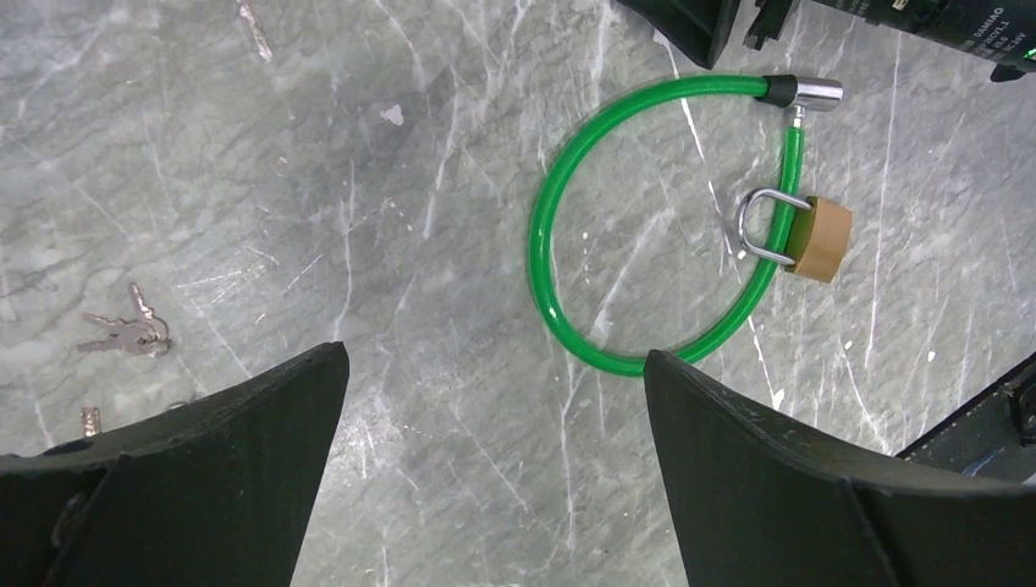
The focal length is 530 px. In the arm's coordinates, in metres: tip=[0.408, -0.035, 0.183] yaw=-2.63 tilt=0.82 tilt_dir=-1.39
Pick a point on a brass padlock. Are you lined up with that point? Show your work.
Brass padlock: at (817, 237)
Spot straight below the gripper: (412, 292)
Error right in the image ≈ 0.285 m
Error up in the image ≈ 0.033 m
Image right, in the arm's axes = (cos(yaw), sin(yaw)) = (cos(-2.63), sin(-2.63)) = (-0.872, -0.490)
Image up, in the arm's axes = (-sin(yaw), cos(yaw)) = (0.490, -0.872)
Move = error right * image right + error up * image up = 0.285 * (-0.872, -0.490) + 0.033 * (0.490, -0.872) = (-0.232, -0.168) m
Target = tip + move = (0.408, -0.035) + (-0.232, -0.168) = (0.176, -0.203) m
Length of the move = sqrt((-0.232)^2 + (-0.168)^2) = 0.286 m
Lined up (within 0.02 m)? 0.286 >= 0.02, so no
